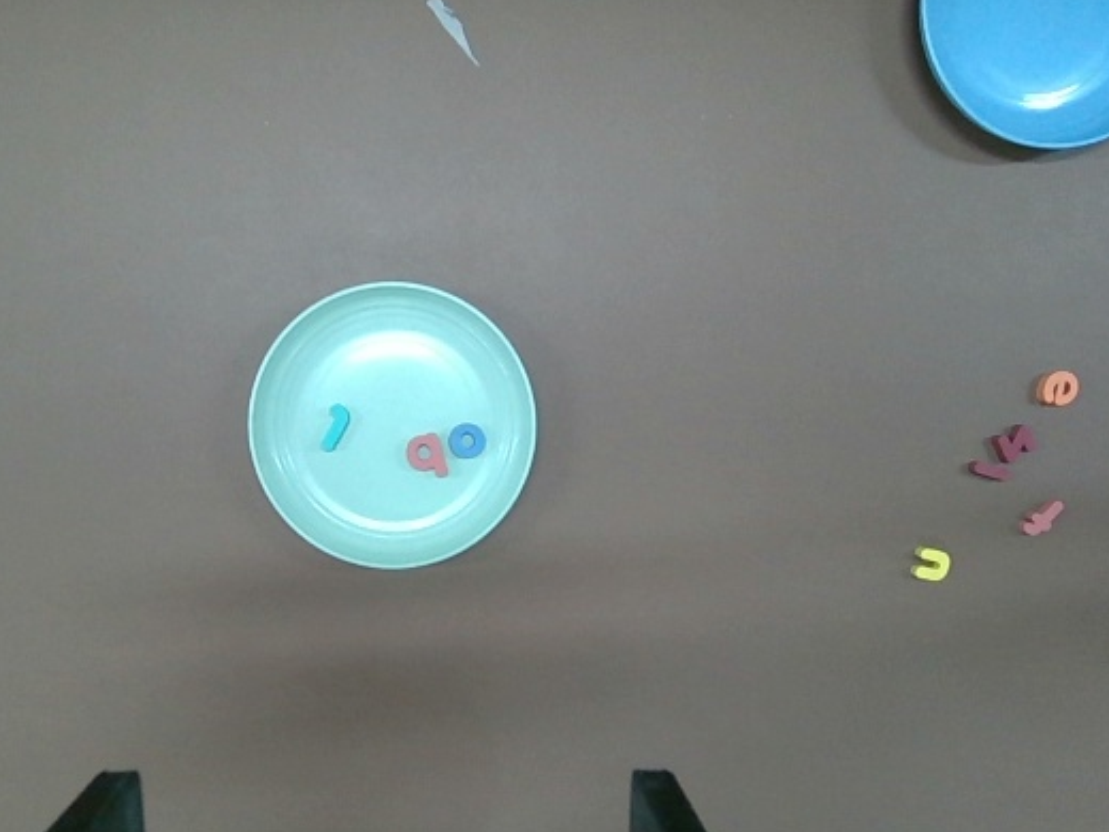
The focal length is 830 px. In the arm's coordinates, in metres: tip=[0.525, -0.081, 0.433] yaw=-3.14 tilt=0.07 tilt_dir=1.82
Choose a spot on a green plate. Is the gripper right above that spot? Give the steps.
Green plate: at (389, 402)
Going straight down, the gripper lands at: (417, 469)
Error right in the image ~ -0.019 m
Error up in the image ~ 0.048 m
Image right, in the arm's axes = (cos(yaw), sin(yaw)) = (cos(-3.14), sin(-3.14)) = (-1.000, -0.002)
Image up, in the arm's axes = (-sin(yaw), cos(yaw)) = (0.002, -1.000)
Move = error right * image right + error up * image up = -0.019 * (-1.000, -0.002) + 0.048 * (0.002, -1.000) = (0.019, -0.048) m
New position = tip + move = (0.525, -0.081) + (0.019, -0.048) = (0.544, -0.129) m
Length of the move = sqrt(0.019**2 + (-0.048)**2) = 0.052 m
Lined up (within 0.02 m)? 0.052 >= 0.02, so no
